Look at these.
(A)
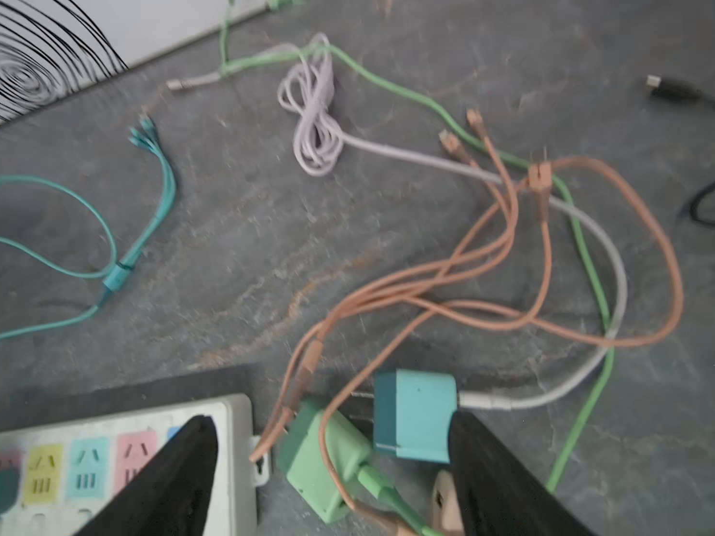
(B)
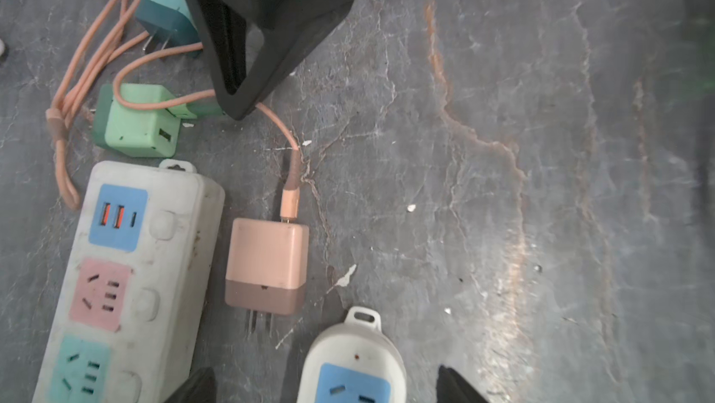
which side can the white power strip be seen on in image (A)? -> Left
